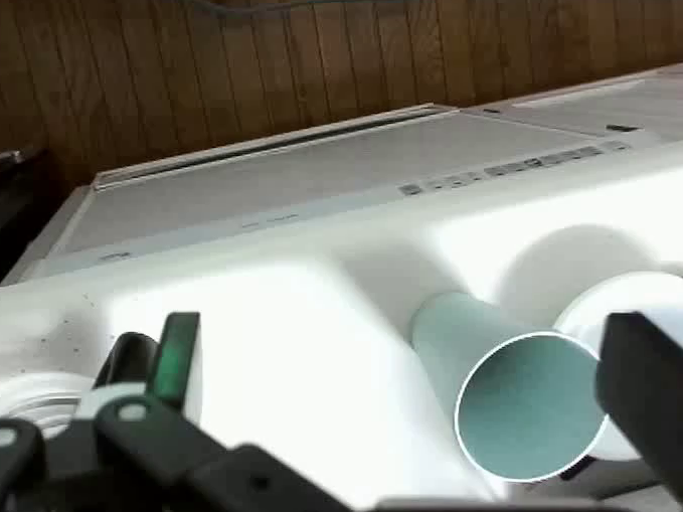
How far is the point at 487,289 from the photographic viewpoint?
52.5cm

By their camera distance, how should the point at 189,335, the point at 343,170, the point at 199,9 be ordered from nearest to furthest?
the point at 189,335 < the point at 343,170 < the point at 199,9

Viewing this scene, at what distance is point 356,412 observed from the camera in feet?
1.768

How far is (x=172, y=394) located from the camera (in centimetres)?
12.3

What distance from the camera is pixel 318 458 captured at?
21.36 inches

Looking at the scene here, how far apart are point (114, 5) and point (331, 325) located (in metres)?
1.000

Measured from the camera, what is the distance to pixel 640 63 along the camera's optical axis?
152.2 cm

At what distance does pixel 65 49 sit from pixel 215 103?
0.285 m

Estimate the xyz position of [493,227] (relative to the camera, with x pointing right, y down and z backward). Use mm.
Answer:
(101, -19, -512)

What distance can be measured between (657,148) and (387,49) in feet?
3.043

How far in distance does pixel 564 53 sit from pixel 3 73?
105.9cm

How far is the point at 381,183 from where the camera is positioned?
64.2cm

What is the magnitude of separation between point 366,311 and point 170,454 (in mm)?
417

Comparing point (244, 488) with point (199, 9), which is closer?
point (244, 488)

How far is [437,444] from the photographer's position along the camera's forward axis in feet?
1.832

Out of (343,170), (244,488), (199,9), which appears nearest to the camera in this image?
(244,488)

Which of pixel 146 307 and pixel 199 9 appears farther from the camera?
pixel 199 9

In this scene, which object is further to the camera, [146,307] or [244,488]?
[146,307]

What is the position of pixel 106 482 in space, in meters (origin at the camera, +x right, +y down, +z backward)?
(-0.036, 0.034, -0.109)

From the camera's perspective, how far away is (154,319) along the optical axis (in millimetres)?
485

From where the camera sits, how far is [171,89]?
4.403ft

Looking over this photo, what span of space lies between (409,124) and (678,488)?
106.0 centimetres

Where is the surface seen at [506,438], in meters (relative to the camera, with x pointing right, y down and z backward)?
(0.092, 0.103, -0.428)
